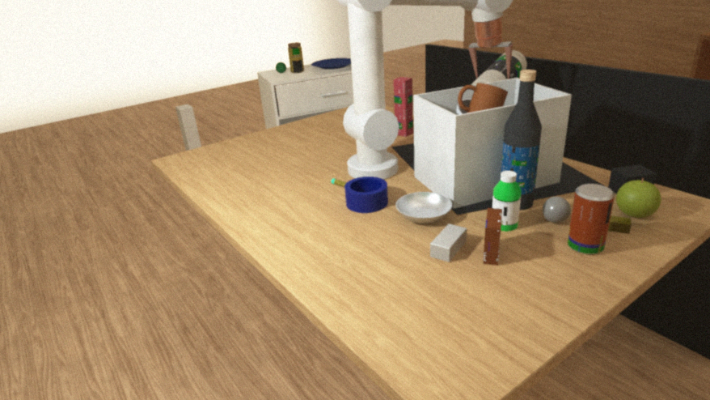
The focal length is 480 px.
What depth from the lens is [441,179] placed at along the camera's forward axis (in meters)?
1.14

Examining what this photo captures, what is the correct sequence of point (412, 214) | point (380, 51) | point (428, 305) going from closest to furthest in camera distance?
point (428, 305)
point (412, 214)
point (380, 51)

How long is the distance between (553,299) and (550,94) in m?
0.56

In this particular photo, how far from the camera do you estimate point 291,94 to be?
2.36m

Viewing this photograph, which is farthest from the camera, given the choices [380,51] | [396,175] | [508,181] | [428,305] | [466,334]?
[396,175]

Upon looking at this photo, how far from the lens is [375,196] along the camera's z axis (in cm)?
110.6

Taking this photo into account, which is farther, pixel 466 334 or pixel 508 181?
pixel 508 181

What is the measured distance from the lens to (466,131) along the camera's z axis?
3.392 ft

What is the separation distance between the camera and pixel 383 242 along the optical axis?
1003mm

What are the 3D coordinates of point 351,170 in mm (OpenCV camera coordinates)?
(-9, -79, 1294)

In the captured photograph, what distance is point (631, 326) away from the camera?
1.67 m

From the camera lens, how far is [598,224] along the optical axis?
0.88m

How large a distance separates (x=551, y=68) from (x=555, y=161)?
0.62 metres

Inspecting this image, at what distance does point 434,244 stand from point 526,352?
278 mm

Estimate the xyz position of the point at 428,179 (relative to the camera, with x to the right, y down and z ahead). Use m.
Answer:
(0.185, -0.051, 1.198)

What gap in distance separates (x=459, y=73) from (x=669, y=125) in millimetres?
811

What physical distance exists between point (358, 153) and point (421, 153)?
0.18m

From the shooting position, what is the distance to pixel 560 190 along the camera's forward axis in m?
1.15

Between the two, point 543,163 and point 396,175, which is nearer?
point 543,163

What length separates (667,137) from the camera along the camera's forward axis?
4.613 feet

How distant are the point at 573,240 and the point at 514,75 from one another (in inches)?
26.51

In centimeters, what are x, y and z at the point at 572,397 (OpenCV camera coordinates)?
(64.8, 58.7, 142.7)
